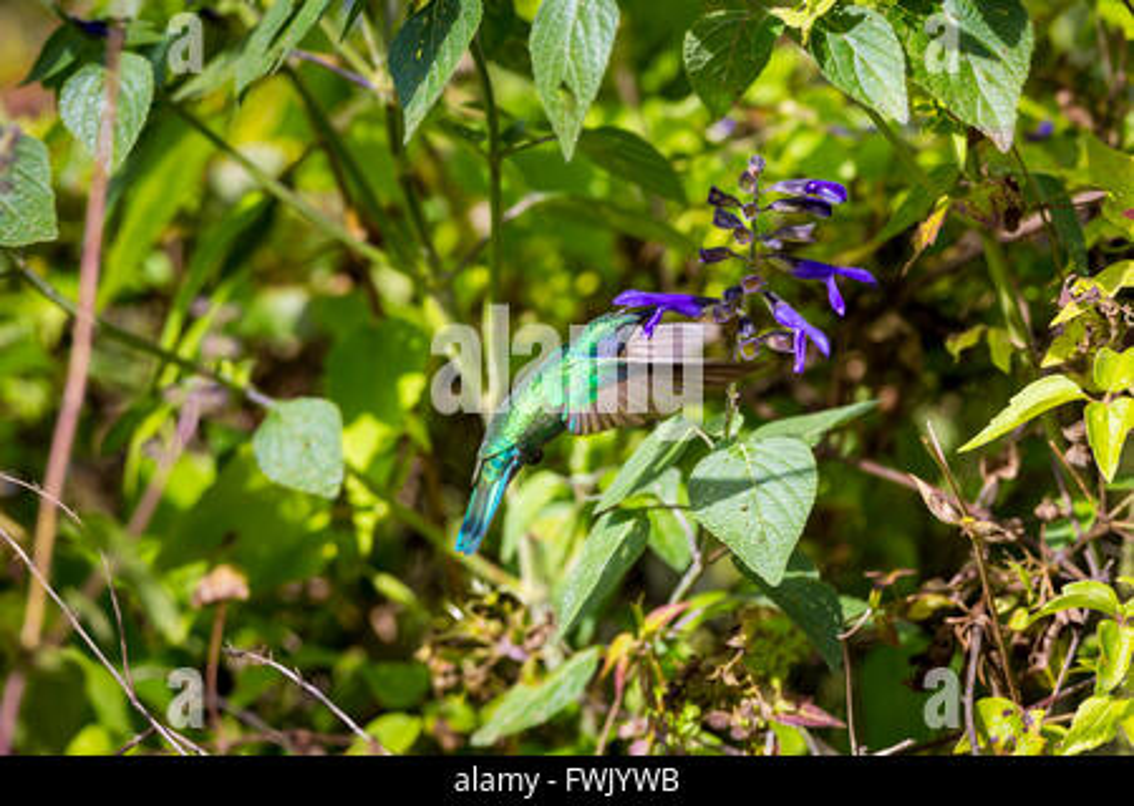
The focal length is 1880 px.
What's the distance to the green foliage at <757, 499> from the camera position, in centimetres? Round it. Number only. 51
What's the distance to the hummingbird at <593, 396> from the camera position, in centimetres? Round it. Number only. 55
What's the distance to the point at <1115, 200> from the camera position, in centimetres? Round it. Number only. 57
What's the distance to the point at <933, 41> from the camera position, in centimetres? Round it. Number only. 54
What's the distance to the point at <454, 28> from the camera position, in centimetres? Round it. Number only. 54
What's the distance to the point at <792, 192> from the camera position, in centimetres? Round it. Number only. 56
